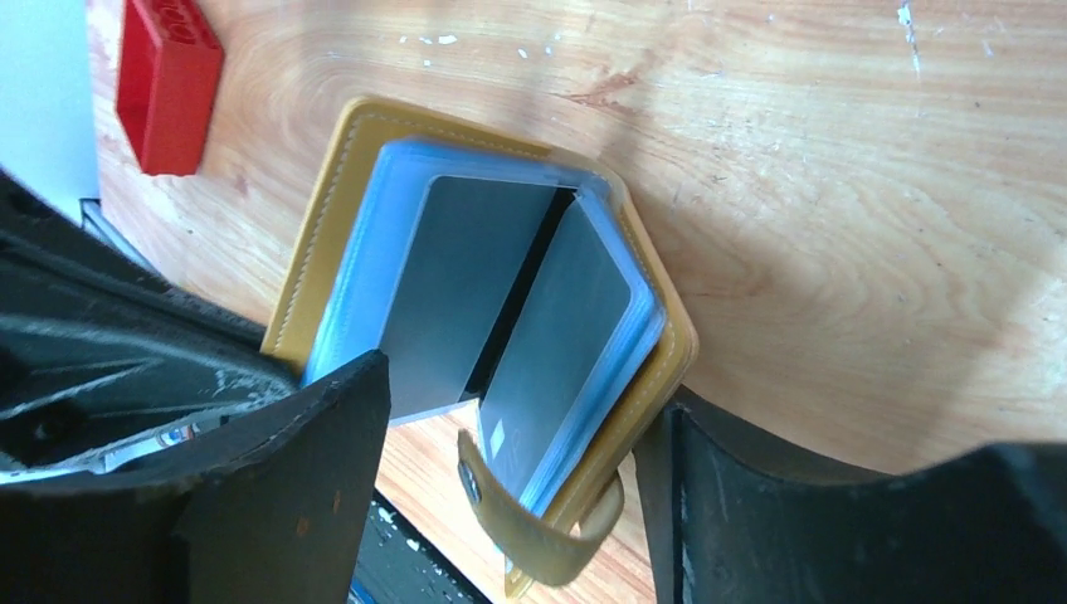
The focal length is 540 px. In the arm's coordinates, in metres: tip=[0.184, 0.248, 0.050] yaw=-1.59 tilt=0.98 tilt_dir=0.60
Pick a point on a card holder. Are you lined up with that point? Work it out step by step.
Card holder: at (550, 554)
Where the gripper would land if lowered vertically: (531, 357)
Gap right in the picture ≈ 0.035 m
Gap up in the picture ≈ -0.031 m
Picture right, in the arm's axes = (cos(yaw), sin(yaw)) = (cos(-1.59), sin(-1.59)) = (-0.019, -1.000)
Picture up, in the arm's axes = (-sin(yaw), cos(yaw)) = (1.000, -0.019)
Move = gap right · picture right + gap up · picture up = 0.035 · (-0.019, -1.000) + (-0.031) · (1.000, -0.019) = (-0.032, -0.034) m
Target = tip + move = (0.184, 0.248) + (-0.032, -0.034) = (0.152, 0.214) m
Distance to move = √((-0.032)² + (-0.034)²) = 0.047 m
Lined up (within 0.02 m)? 0.047 ≥ 0.02, so no
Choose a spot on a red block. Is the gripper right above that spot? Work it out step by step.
Red block: at (171, 49)
Where the gripper would land if lowered vertically: (531, 357)
Gap right in the picture ≈ -0.257 m
Gap up in the picture ≈ 0.139 m
Picture right, in the arm's axes = (cos(yaw), sin(yaw)) = (cos(-1.59), sin(-1.59)) = (-0.019, -1.000)
Picture up, in the arm's axes = (-sin(yaw), cos(yaw)) = (1.000, -0.019)
Move = gap right · picture right + gap up · picture up = -0.257 · (-0.019, -1.000) + 0.139 · (1.000, -0.019) = (0.144, 0.254) m
Target = tip + move = (0.184, 0.248) + (0.144, 0.254) = (0.328, 0.502) m
Distance to move = √(0.144² + 0.254²) = 0.292 m
Lined up (within 0.02 m)? 0.292 ≥ 0.02, so no
